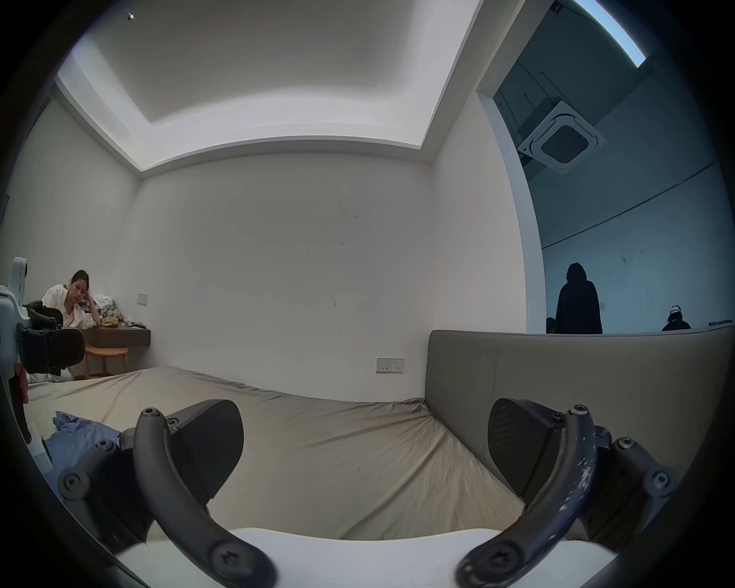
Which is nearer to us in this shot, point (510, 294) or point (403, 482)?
Point (403, 482).
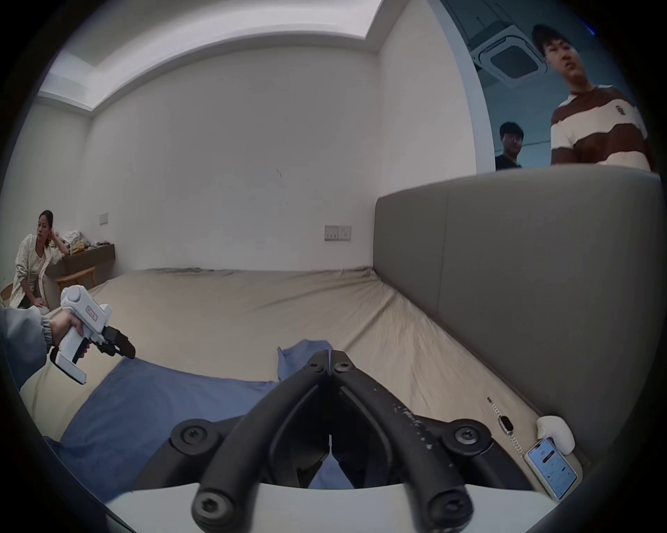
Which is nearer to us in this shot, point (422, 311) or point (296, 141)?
Point (422, 311).
